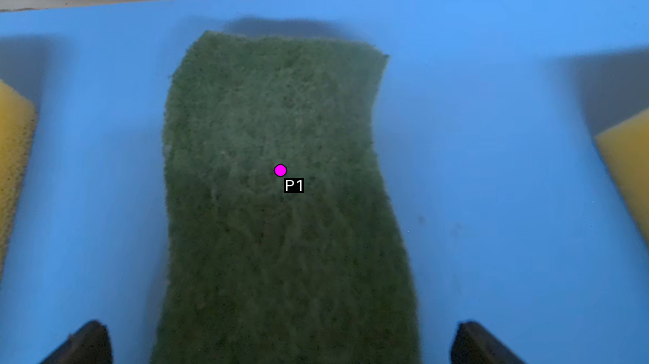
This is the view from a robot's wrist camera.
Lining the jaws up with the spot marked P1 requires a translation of 1 millimetre to the right and 29 millimetres up.
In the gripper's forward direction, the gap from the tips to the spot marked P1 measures 29 millimetres.
